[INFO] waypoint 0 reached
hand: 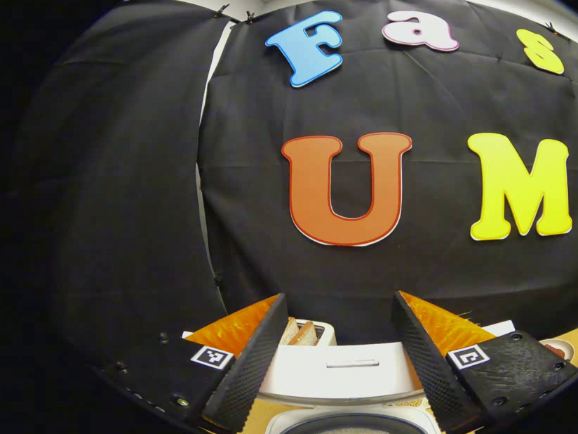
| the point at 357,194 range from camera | 50.3 centimetres |
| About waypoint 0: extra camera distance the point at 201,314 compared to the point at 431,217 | 18.0 centimetres |
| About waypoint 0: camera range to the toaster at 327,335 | 38.9 centimetres |
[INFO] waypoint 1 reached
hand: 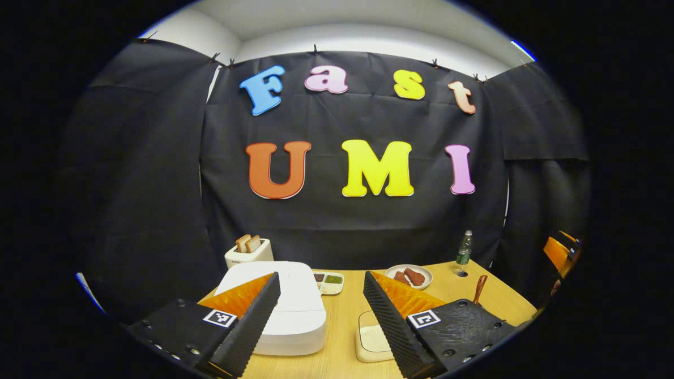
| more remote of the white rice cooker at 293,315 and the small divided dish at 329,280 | the small divided dish |
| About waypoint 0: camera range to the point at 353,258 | 49.8 centimetres |
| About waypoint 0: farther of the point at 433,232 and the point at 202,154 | the point at 202,154 |
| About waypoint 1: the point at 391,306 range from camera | 8.2 centimetres |
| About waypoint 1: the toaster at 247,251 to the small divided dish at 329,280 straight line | 31.9 centimetres |
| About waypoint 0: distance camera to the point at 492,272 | 34.9 centimetres |
